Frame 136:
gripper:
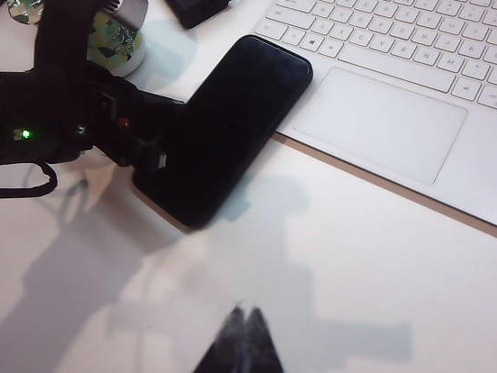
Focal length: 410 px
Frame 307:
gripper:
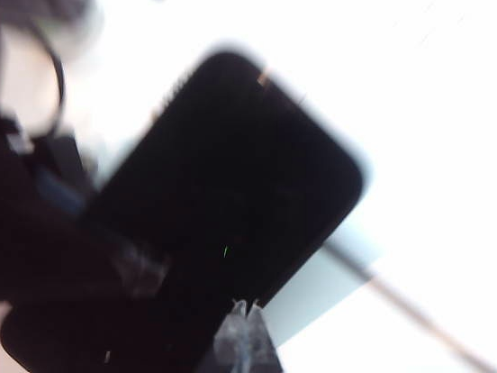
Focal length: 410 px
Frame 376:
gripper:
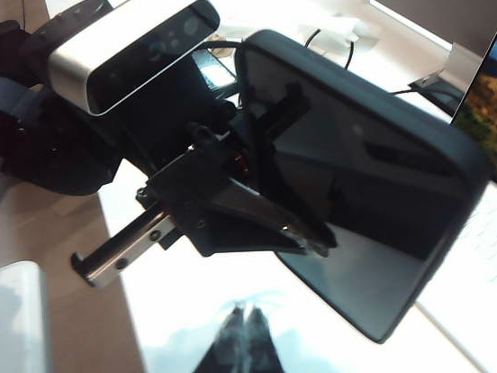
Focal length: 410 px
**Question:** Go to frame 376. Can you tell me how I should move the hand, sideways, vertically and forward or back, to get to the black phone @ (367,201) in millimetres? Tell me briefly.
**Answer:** Move 35 mm right, 2 mm up and 41 mm forward.

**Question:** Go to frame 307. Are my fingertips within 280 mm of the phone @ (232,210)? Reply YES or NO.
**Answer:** YES

